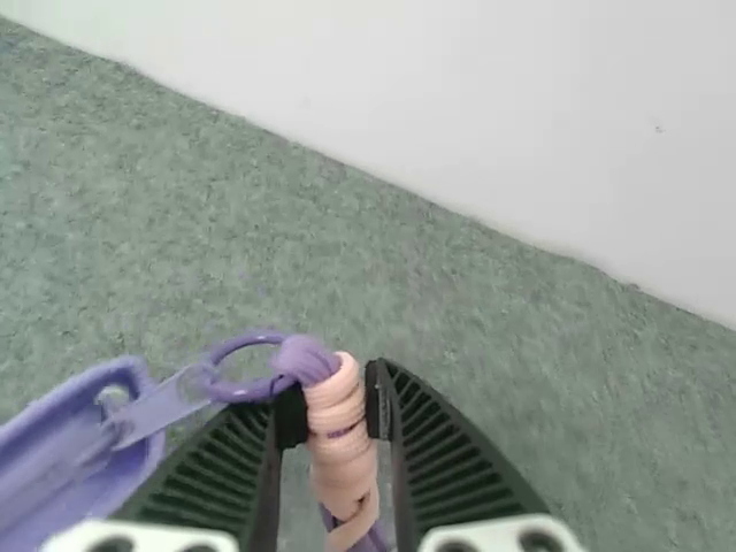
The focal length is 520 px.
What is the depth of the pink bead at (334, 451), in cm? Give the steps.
Actual size ≈ 1.6 cm
Endpoints: (310, 454), (375, 448)
Size in pixels = sqrt((375 - 310)^2 + (454 - 448)^2) = 65 px
Depth = focal length * actual size / size in pixels = 520 * 1.6 / 65 = 12.8 cm
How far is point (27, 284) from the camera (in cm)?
31.3
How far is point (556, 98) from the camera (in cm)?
34.3
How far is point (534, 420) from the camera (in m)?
0.341
